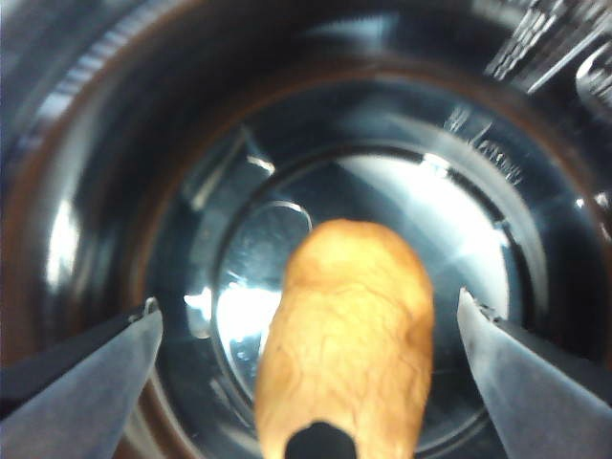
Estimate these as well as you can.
How much more distant than the surface at (x=37, y=182) is the surface at (x=166, y=306) in m? 0.055
Quick check: how far is the surface at (x=105, y=252) from the surface at (x=278, y=127) in m? 0.084
Estimate how far from the lens the surface at (x=149, y=323) is. (in m) 0.106
How far is the surface at (x=137, y=262) from where the picture was taken in m? 0.161
How far off is the surface at (x=105, y=252) from whoever took this picture in m? 0.147
In this picture, how far from the camera is the surface at (x=278, y=127) in m? 0.183
